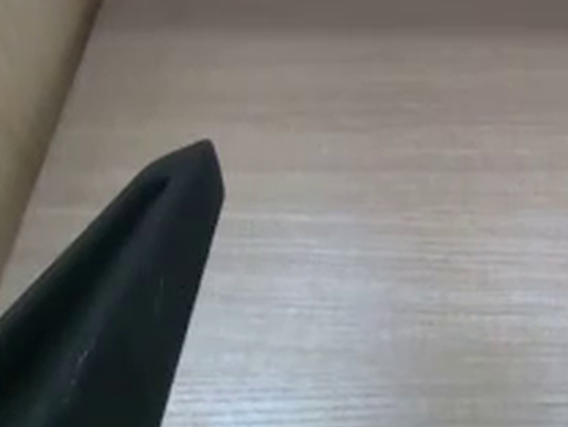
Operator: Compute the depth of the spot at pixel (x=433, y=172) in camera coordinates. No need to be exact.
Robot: The spot at pixel (x=433, y=172) sits about 0.50 metres away.
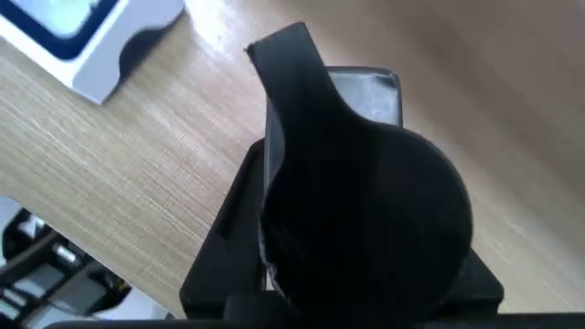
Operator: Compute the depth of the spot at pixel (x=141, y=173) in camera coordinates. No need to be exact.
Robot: The spot at pixel (x=141, y=173) sits about 0.24 metres away.
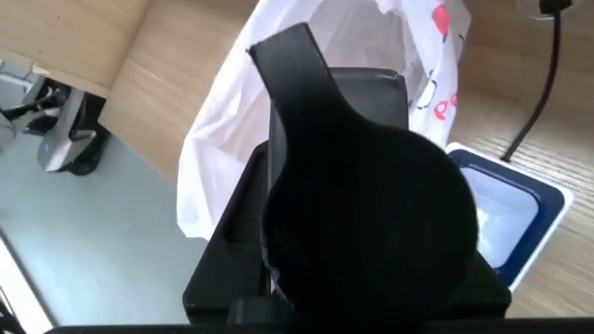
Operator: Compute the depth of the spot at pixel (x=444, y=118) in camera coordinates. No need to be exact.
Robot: The spot at pixel (x=444, y=118) sits about 0.25 metres away.
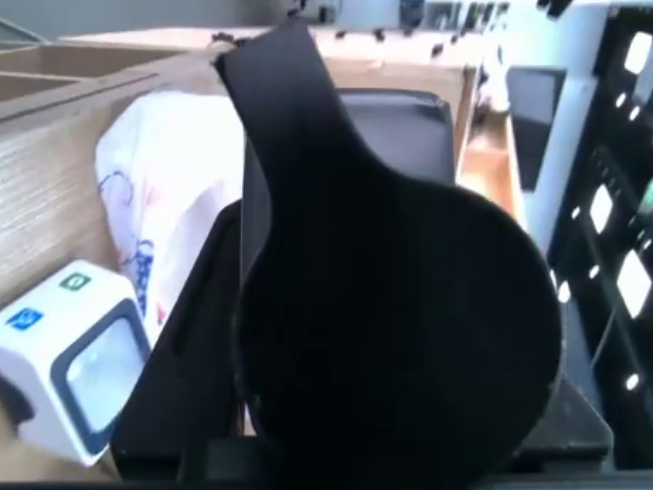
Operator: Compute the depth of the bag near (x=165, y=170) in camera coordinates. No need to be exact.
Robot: The bag near (x=165, y=170) sits about 0.35 metres away.
